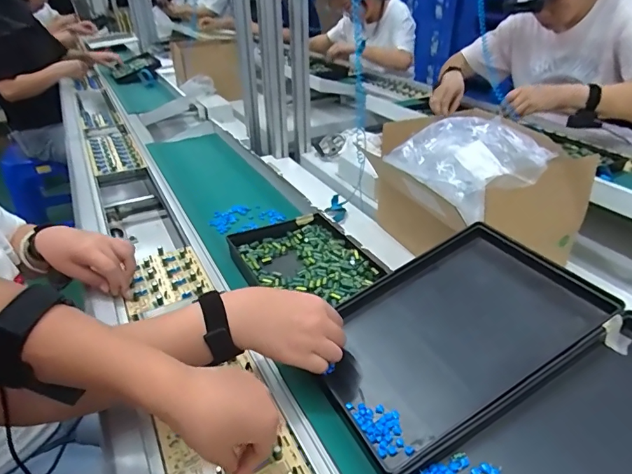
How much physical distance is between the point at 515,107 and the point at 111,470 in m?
1.11

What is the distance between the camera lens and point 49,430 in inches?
21.74

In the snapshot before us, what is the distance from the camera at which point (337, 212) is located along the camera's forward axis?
3.387 feet

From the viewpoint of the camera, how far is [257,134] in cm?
161.1

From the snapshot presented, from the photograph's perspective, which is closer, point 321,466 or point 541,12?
point 321,466

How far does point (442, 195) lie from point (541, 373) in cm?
33.7

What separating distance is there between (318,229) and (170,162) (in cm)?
68.7

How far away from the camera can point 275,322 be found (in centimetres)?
41.2

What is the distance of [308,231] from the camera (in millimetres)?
703

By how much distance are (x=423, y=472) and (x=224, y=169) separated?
1.04 metres

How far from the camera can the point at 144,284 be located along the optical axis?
2.079 ft

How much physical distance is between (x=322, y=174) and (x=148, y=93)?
40.01 inches

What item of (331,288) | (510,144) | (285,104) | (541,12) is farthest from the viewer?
(285,104)

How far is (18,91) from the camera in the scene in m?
1.70

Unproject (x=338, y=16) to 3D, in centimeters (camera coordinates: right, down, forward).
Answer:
(10.0, -101.0, 205.5)

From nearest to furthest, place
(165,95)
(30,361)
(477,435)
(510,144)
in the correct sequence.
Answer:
(30,361) < (477,435) < (510,144) < (165,95)

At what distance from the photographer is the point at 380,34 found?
2.00 metres

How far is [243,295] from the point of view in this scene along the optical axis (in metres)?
0.42

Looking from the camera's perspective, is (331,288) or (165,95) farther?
(165,95)

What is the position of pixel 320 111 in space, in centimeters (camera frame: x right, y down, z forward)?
(1.7, -51.5, 181.4)

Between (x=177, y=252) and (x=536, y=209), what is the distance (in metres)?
0.59

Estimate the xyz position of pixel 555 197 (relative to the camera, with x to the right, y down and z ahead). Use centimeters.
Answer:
(38.7, -6.3, 71.4)

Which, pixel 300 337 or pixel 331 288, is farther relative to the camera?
pixel 331 288
